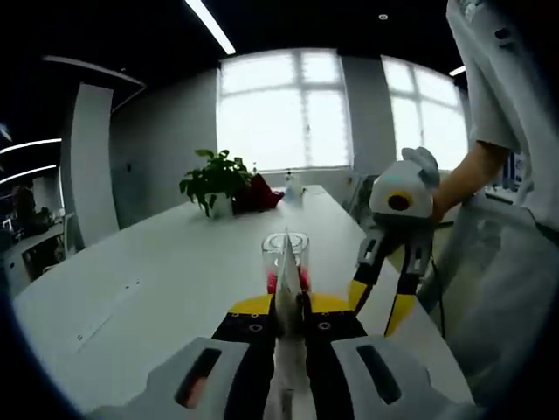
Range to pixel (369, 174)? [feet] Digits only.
7.4
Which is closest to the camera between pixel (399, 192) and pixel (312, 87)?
pixel (399, 192)
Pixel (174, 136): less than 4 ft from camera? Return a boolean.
False
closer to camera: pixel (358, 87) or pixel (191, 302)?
pixel (191, 302)
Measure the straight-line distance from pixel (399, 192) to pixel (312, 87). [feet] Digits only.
8.4
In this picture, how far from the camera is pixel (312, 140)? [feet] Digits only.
7.5
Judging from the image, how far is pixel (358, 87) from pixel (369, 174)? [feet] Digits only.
4.1
